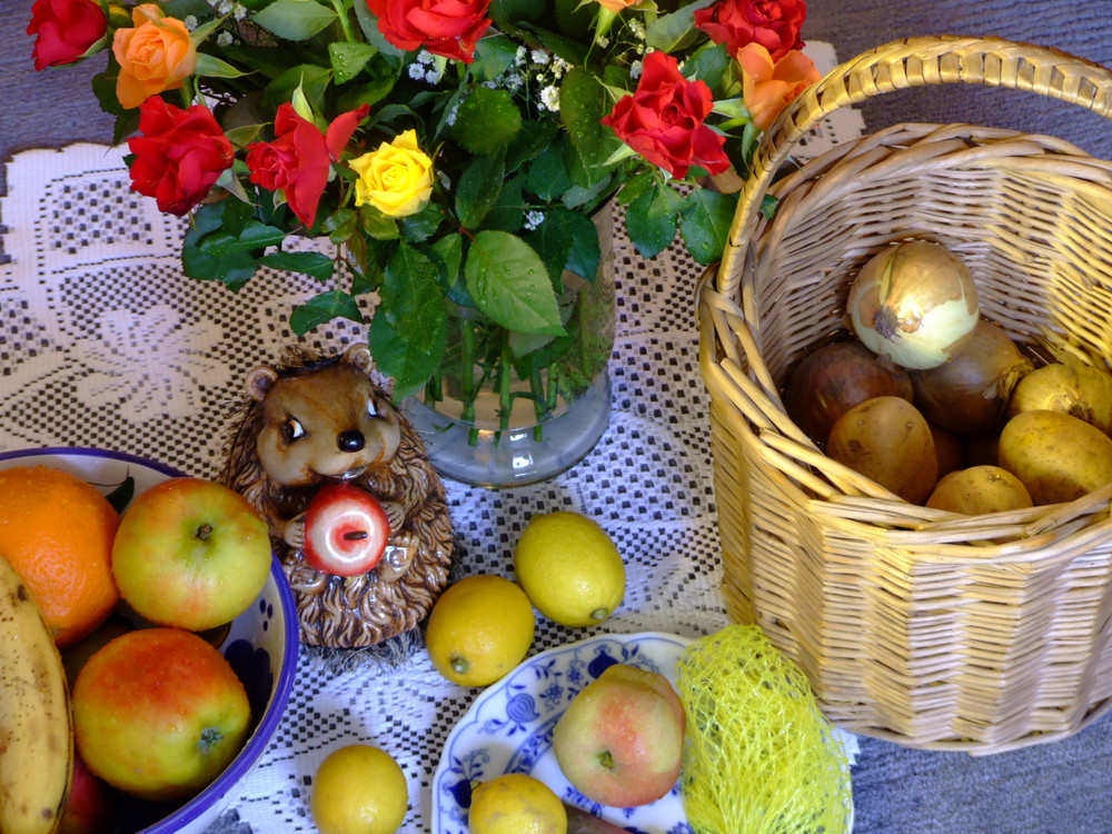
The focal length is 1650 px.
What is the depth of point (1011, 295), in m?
0.904
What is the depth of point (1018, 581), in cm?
71.2
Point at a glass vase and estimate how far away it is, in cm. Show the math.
Location: (523, 386)
Opposite edges: (443, 475), (612, 210)
Span in the image = √((612 - 443)² + (475 - 210)²) = 314 px
True span ≈ 16.4 cm
Distance = focal length · true span / span in the image = 1650 · 16.4 / 314 = 86.2 cm
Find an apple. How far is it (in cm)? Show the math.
Location: (159, 714)
Opposite edges: (75, 705), (248, 723)
Span in the image = √((248 - 75)² + (723 - 705)²) = 174 px
True span ≈ 7.5 cm
Distance = focal length · true span / span in the image = 1650 · 7.5 / 174 = 71.1 cm
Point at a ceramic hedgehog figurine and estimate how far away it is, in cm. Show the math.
Location: (353, 449)
Opposite edges: (288, 349), (397, 634)
Span in the image = √((397 - 288)² + (634 - 349)²) = 305 px
True span ≈ 14.9 cm
Distance = focal length · true span / span in the image = 1650 · 14.9 / 305 = 80.6 cm
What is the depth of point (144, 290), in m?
0.957
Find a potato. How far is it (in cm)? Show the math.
Location: (887, 446)
Opposite edges: (842, 415), (934, 480)
Span in the image = √((934 - 842)² + (480 - 415)²) = 113 px
True span ≈ 5.5 cm
Distance = focal length · true span / span in the image = 1650 · 5.5 / 113 = 80.3 cm
